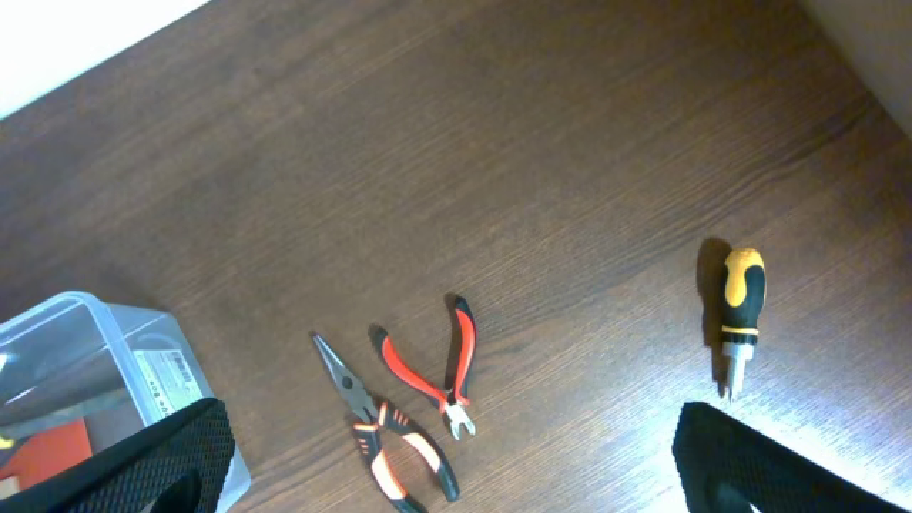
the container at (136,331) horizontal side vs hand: left
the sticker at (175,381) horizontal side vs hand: left
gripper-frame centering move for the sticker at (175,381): 197 mm left / 146 mm down
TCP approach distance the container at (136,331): 191 mm
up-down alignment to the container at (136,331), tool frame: 107 mm down
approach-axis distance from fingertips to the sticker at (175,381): 186 mm
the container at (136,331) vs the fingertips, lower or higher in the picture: higher
